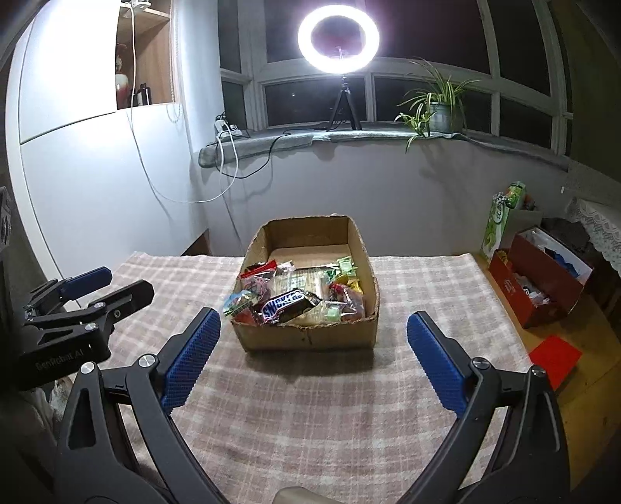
[INFO] the checked tablecloth @ column 310, row 406 depth from viewpoint: 202 mm
[INFO] the shallow cardboard box @ column 310, row 335 z-depth: 234 mm
[INFO] pixel column 230, row 398 z distance from camera: 211 mm
[INFO] depth of the green carton @ column 500, row 216: 630 mm
